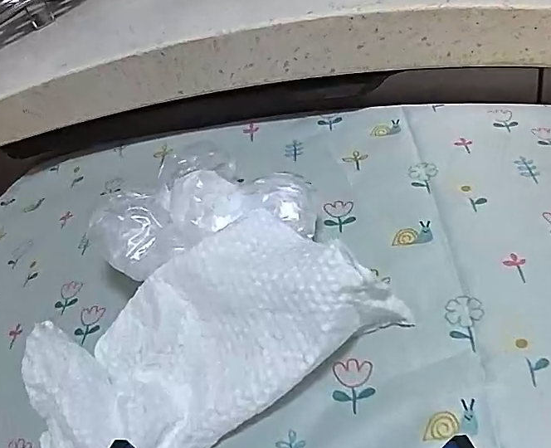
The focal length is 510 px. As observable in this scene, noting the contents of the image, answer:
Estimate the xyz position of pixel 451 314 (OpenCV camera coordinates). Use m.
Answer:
(0.070, 0.034, 0.194)

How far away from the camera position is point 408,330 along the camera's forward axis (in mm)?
193

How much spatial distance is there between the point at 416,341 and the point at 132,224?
0.422 feet

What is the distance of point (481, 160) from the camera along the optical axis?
0.869ft

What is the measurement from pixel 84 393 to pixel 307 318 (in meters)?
0.09

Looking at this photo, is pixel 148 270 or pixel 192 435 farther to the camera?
pixel 148 270

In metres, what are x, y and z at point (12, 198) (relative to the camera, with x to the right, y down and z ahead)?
(-0.210, -0.028, 0.376)

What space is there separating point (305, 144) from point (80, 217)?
0.15 meters

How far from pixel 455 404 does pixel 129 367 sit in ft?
0.41

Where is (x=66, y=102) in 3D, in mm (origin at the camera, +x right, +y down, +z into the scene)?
(-147, -92, 342)

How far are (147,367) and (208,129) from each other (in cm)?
20.6

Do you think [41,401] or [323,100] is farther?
[323,100]

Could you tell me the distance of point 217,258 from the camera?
20.1cm

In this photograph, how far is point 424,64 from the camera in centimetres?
29.7

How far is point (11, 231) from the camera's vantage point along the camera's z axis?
34.0cm

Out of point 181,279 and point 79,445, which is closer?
point 79,445

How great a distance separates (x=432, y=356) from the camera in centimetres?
18.1

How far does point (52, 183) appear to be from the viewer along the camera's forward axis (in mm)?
370

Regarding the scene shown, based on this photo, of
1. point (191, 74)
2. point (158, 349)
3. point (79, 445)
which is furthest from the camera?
point (191, 74)

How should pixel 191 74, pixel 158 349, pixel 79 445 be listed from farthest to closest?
pixel 191 74
pixel 158 349
pixel 79 445

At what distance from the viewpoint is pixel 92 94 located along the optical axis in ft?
1.10

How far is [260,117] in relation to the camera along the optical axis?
35.0 cm

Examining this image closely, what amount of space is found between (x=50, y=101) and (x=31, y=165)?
74 millimetres
